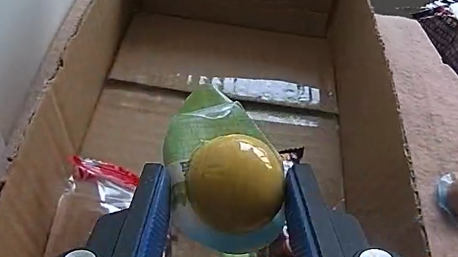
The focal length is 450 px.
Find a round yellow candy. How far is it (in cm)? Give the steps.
Position in the image: (234, 173)
Edge pixels: (235, 134), (235, 233)
Size in the image = 233 - 134 = 99 px
Actual size ≈ 2.7 cm
Distance = focal length × actual size / size in the image = 450 × 2.7 / 99 = 12.3 cm
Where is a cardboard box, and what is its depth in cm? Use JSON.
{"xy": [278, 29], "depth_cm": 34.3}
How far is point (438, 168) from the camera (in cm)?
26.7
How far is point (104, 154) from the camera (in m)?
0.244
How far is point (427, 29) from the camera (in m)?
0.164
